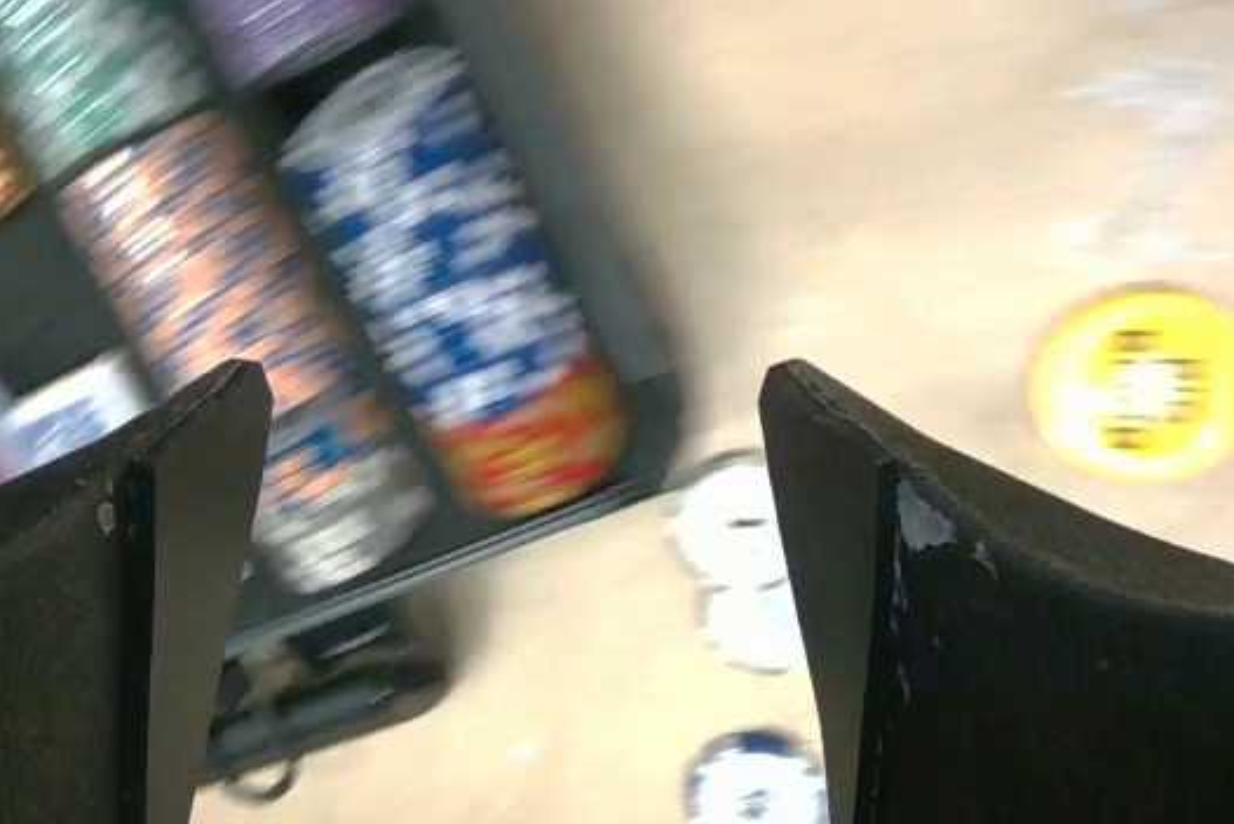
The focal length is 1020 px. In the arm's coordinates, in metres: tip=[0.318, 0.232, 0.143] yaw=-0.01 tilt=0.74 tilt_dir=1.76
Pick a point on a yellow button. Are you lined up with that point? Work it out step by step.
Yellow button: pixel (1153, 360)
Going straight down, the gripper lands at: (583, 284)
Gap right in the image ≈ 0.141 m
Gap up in the image ≈ -0.027 m
Image right, in the arm's axes = (cos(yaw), sin(yaw)) = (cos(-0.01), sin(-0.01)) = (1.000, -0.010)
Image up, in the arm's axes = (-sin(yaw), cos(yaw)) = (0.010, 1.000)
Move = gap right × image right + gap up × image up = 0.141 × (1.000, -0.010) + (-0.027) × (0.010, 1.000) = (0.141, -0.028) m
Target = tip + move = (0.318, 0.232) + (0.141, -0.028) = (0.459, 0.204) m
Length of the move = √(0.141² + (-0.028)²) = 0.144 m
Lined up (within 0.02 m)? 0.144 ≥ 0.02, so no
